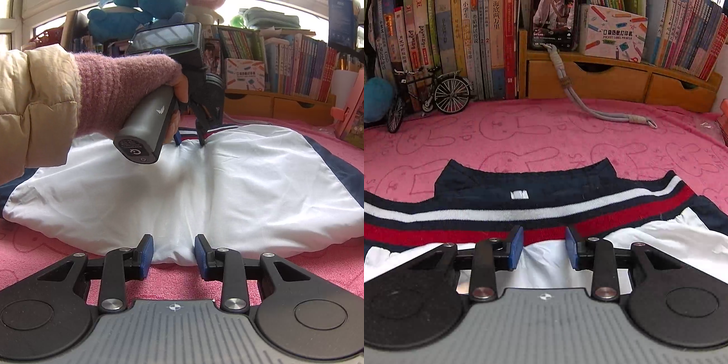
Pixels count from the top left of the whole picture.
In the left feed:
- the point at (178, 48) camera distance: 176 millimeters
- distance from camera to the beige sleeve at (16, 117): 89 millimeters
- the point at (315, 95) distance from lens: 562 millimeters
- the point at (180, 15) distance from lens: 468 millimeters
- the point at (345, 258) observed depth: 139 millimeters
